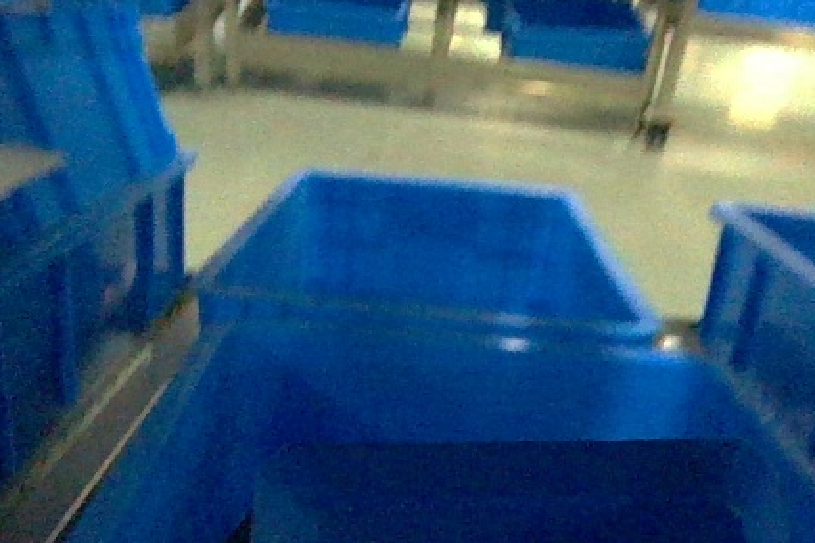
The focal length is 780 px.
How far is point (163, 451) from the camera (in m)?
0.353
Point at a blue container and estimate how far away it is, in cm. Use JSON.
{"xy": [342, 246], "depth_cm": 92.1}
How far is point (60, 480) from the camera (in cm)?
56.2
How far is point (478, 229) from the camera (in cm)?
90.7
